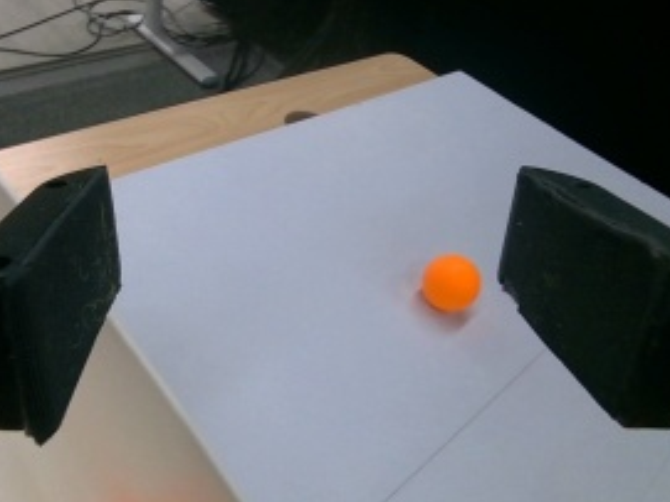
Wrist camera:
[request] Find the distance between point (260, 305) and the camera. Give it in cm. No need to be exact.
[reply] 36 cm
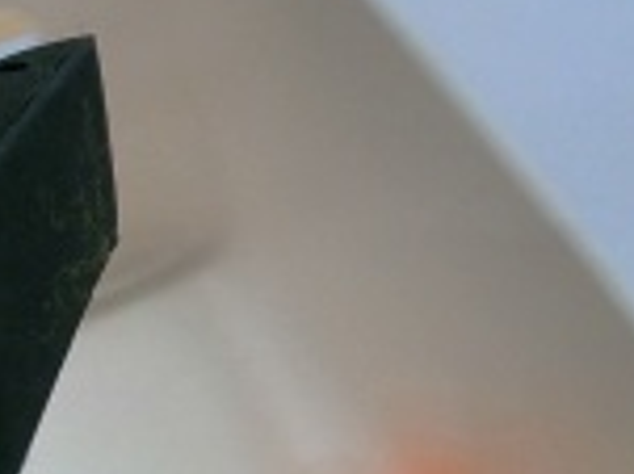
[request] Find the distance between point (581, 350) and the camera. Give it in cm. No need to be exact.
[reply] 14 cm
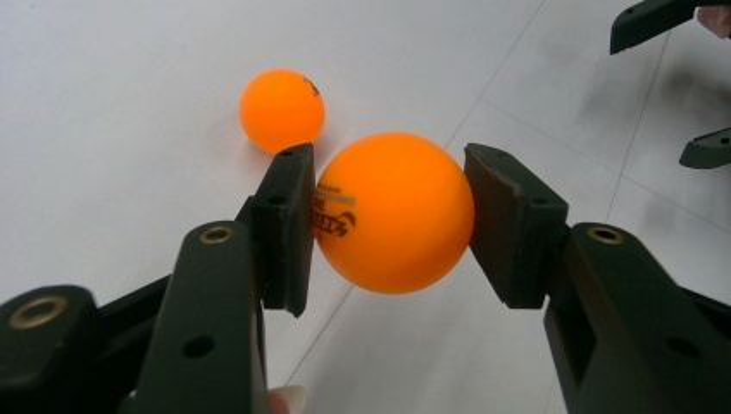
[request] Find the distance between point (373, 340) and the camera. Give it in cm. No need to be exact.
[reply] 15 cm
